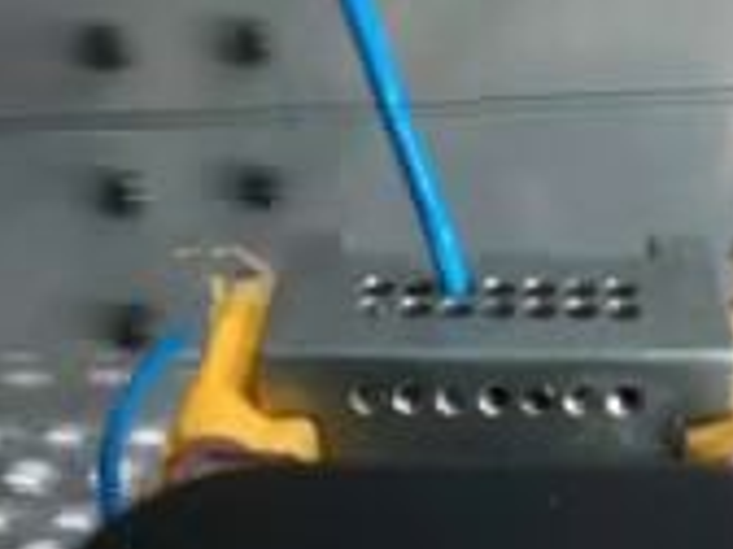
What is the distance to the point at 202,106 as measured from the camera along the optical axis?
297 millimetres

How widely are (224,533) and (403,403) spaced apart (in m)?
0.038

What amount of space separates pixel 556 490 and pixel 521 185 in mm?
201

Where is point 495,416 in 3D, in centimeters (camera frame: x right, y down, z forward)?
(1.2, 1.3, 11.9)

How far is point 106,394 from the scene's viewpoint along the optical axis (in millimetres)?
321

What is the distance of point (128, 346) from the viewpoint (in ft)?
1.037

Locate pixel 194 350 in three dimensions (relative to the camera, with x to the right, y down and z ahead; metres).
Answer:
(-0.040, 0.018, 0.312)

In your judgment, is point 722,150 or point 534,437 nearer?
point 534,437

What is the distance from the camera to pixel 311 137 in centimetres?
29.3

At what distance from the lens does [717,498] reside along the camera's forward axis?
8.6 cm

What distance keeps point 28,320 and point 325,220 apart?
0.254 feet

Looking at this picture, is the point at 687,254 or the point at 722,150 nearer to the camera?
the point at 687,254

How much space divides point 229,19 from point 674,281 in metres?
0.185

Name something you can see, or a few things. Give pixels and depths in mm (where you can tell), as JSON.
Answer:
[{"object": "blue cable", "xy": [359, 19]}, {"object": "grey connector", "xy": [534, 368], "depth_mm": 116}]

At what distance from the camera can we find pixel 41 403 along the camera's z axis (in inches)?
12.80

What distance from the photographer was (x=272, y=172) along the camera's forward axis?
29.7 centimetres

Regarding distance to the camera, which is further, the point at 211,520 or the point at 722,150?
the point at 722,150

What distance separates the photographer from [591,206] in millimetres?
283
